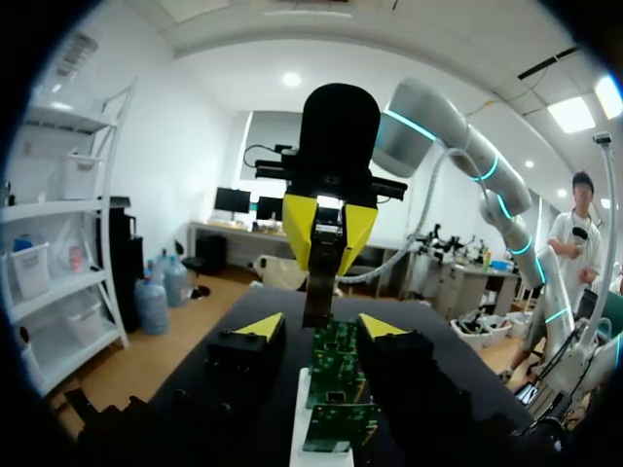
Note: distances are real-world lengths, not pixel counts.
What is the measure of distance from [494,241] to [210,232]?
419.3 cm

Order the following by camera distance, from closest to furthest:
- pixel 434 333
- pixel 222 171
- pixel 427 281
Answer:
1. pixel 434 333
2. pixel 427 281
3. pixel 222 171

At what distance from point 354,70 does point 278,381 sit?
2412 millimetres

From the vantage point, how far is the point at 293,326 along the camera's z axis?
502 millimetres

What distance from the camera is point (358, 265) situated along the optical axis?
2.63 meters

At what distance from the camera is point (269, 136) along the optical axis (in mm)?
2879

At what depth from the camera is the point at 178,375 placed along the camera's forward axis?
0.23 m

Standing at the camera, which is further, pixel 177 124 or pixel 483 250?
pixel 483 250

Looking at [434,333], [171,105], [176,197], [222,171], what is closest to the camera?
[434,333]

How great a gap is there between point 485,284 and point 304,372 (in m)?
2.11

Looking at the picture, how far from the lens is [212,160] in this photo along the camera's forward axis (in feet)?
8.41

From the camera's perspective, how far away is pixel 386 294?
278.1 centimetres

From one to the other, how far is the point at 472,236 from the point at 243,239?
3.64 m

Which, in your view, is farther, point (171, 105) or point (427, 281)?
point (427, 281)

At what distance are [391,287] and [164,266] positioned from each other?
2.91 metres

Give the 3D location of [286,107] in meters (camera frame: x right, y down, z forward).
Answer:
(-0.516, -2.008, 2.666)

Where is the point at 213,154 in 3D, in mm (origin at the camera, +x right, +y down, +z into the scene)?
(-1564, -1237, 2548)

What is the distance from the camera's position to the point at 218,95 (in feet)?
7.10

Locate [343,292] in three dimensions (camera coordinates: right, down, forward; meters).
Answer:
(0.275, 0.652, 2.422)

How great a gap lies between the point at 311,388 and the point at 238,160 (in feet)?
10.94

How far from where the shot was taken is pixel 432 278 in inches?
85.85

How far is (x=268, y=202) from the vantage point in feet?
8.80

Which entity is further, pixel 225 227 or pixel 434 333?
pixel 225 227
